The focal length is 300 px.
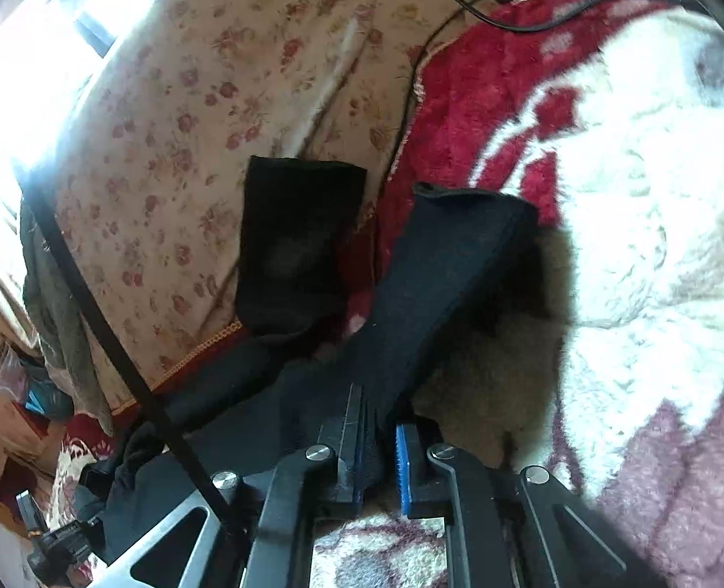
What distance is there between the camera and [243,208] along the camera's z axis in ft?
0.898

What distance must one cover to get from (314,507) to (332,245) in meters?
0.207

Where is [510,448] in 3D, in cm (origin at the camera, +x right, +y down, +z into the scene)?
(6.0, 6.2, 9.9)

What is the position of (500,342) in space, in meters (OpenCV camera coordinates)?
(0.059, 0.020, 0.117)

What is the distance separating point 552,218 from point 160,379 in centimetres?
50.7

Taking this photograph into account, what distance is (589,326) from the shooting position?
0.068 m

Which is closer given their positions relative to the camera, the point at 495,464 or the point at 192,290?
the point at 495,464

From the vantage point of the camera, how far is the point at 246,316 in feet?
0.866

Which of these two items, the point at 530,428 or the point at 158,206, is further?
the point at 158,206

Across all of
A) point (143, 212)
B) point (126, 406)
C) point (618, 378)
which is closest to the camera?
point (618, 378)

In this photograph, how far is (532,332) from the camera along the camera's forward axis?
0.098m

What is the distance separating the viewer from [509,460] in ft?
0.319

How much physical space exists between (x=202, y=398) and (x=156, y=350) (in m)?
0.211

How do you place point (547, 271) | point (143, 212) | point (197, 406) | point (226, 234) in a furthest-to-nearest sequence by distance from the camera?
point (143, 212) → point (226, 234) → point (197, 406) → point (547, 271)

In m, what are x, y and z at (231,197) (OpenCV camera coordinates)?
(-0.134, -0.101, 0.276)

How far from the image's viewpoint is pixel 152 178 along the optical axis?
0.303 metres

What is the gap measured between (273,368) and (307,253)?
98 mm

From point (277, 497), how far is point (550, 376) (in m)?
0.094

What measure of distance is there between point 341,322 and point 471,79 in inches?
7.62

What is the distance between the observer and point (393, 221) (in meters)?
0.218

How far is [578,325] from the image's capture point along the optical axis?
2.90 inches

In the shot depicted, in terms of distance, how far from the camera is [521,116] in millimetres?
94
